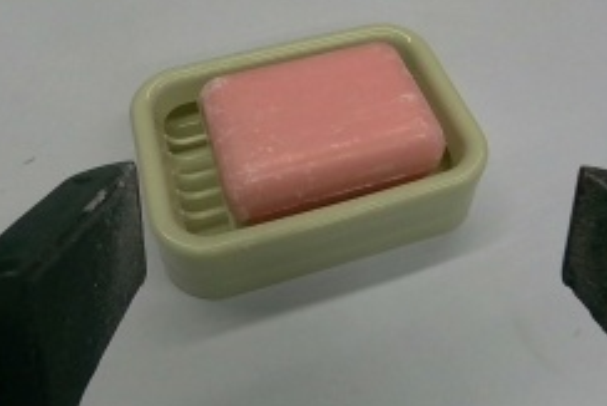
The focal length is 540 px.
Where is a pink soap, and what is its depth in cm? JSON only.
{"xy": [322, 128], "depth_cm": 18.1}
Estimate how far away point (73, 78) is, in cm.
25.3
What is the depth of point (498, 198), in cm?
21.9
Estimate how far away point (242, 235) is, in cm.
17.3
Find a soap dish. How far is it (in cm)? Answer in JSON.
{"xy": [309, 237], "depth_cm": 18.0}
